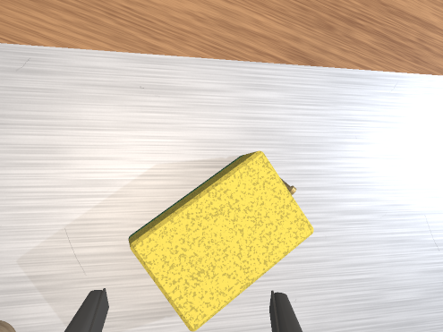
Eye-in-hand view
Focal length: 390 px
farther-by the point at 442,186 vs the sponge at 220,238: 7.9 centimetres
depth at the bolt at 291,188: 24.7 centimetres
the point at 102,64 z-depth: 22.6 centimetres
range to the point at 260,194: 21.1 centimetres
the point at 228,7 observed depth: 24.8 centimetres
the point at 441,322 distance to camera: 27.7 centimetres
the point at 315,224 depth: 25.5 centimetres
